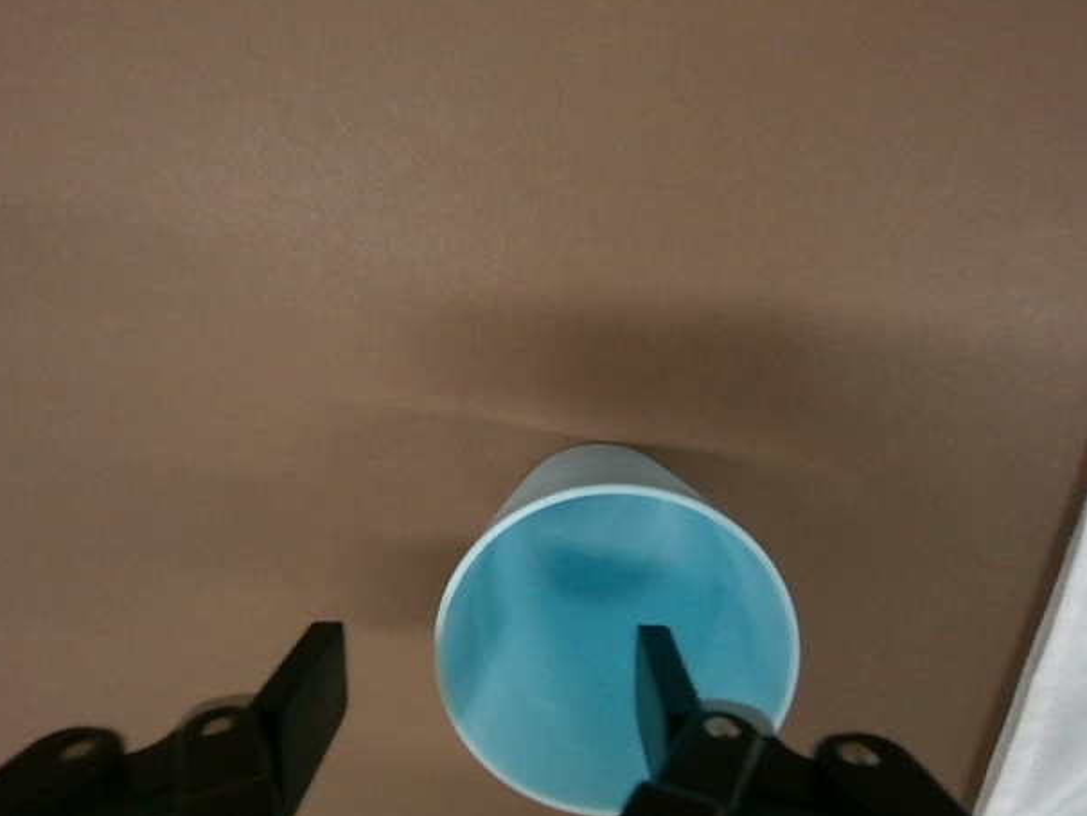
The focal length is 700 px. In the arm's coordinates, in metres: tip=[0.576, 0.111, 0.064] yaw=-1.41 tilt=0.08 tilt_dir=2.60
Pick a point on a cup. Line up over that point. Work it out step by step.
Cup: pixel (574, 673)
Where the gripper would land: (488, 680)
Error right in the picture ≈ 0.021 m
Error up in the picture ≈ -0.014 m
Picture right, in the arm's axes = (cos(yaw), sin(yaw)) = (cos(-1.41), sin(-1.41)) = (0.160, -0.987)
Picture up, in the arm's axes = (-sin(yaw), cos(yaw)) = (0.987, 0.160)
Move = error right × picture right + error up × picture up = 0.021 × (0.160, -0.987) + (-0.014) × (0.987, 0.160) = (-0.010, -0.023) m
New position = tip + move = (0.576, 0.111) + (-0.010, -0.023) = (0.566, 0.088) m
Distance to move = √((-0.010)² + (-0.023)²) = 0.025 m
Lined up to begin with (within 0.02 m)? 0.025 ≥ 0.02, so no
